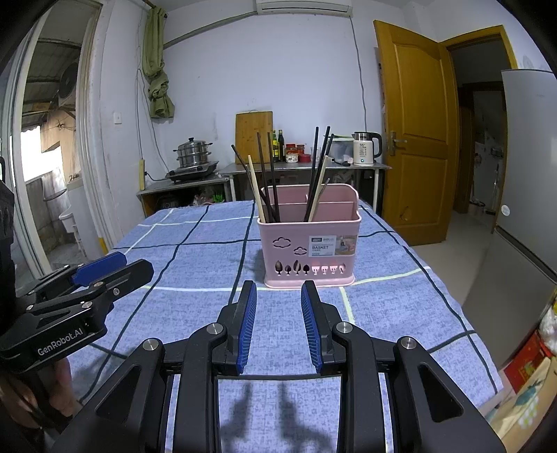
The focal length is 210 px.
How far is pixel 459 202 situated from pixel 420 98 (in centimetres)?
193.4

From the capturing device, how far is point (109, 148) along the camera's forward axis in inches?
38.88

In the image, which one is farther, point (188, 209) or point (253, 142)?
point (253, 142)

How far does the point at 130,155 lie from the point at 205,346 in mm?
1641

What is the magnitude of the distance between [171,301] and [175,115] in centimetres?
183.1

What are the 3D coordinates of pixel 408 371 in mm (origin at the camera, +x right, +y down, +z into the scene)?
(44, 46, 50)

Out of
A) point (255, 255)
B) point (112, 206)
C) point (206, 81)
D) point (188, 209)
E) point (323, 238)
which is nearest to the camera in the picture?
point (323, 238)

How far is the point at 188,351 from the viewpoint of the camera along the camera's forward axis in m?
0.064

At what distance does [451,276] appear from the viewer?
4.017ft

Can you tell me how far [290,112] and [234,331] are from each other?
1809 millimetres

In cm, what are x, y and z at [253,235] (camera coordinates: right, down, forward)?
(-5.4, 0.2, 49.5)

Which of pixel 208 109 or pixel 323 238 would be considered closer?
pixel 323 238

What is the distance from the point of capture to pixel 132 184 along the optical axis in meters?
1.256

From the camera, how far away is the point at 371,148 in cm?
124.4

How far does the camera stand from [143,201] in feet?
4.549

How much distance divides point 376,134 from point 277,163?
2.504 feet

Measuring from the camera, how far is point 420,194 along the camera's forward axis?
1.471m

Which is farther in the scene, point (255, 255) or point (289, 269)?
point (255, 255)

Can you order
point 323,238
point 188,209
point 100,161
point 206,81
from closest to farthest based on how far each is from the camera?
1. point 323,238
2. point 188,209
3. point 100,161
4. point 206,81

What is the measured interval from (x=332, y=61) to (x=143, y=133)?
5.488ft

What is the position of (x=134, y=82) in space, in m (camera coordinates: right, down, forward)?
(-1.097, -1.175, 1.060)

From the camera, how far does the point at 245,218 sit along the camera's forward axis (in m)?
0.603

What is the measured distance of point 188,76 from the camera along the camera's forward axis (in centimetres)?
138.1
